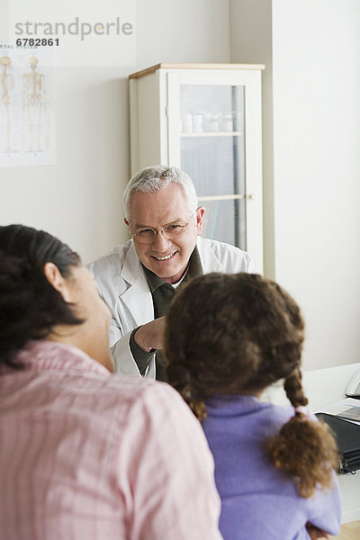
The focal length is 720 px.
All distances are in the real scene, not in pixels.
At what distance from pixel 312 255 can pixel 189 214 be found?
190cm

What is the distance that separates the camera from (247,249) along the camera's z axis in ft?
12.1

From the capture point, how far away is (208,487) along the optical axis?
30.5 inches

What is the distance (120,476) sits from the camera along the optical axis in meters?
0.73

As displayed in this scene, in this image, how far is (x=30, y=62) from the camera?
3.58m

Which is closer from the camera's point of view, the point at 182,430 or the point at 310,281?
the point at 182,430

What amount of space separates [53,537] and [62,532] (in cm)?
1

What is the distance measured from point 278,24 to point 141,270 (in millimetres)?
2043

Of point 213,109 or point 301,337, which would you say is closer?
point 301,337

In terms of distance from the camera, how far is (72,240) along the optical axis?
3.75m

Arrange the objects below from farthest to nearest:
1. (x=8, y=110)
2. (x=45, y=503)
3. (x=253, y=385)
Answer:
(x=8, y=110) → (x=253, y=385) → (x=45, y=503)

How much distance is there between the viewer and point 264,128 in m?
3.75

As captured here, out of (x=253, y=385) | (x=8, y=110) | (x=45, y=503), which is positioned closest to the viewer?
(x=45, y=503)

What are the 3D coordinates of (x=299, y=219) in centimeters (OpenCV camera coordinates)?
(63, -27, 379)

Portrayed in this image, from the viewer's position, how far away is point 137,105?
373 cm

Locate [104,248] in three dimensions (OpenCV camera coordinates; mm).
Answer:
(-399, -112, 3807)

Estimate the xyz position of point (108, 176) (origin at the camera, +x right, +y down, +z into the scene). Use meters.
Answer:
(-0.38, -0.49, 3.79)

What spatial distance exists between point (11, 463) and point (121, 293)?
4.30 feet

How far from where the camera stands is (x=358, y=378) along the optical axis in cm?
205

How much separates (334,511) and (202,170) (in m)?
2.68

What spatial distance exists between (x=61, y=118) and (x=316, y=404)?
91.4 inches

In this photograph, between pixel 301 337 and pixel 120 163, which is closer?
pixel 301 337

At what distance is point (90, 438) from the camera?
748 millimetres
